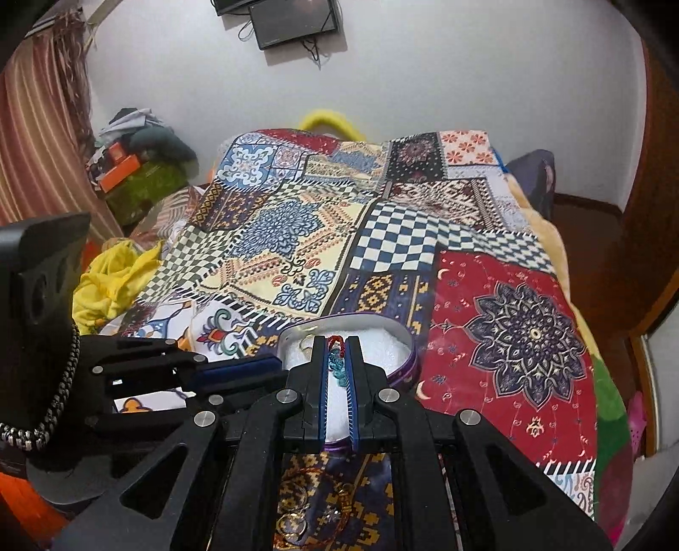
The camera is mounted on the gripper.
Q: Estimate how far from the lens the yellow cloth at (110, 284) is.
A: 19in or so.
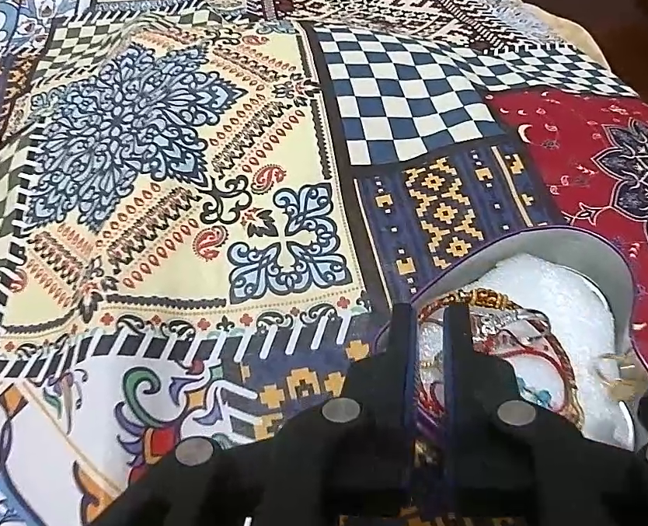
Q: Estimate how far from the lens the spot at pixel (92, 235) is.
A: 8in or so.
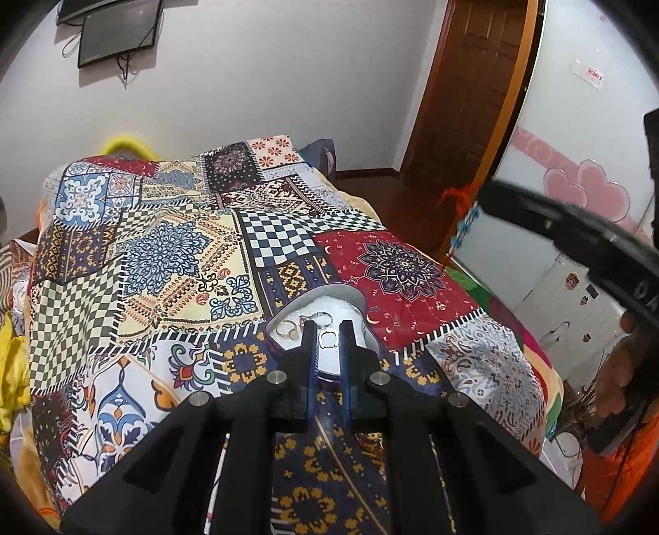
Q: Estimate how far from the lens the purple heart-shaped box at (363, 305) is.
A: 9in or so.
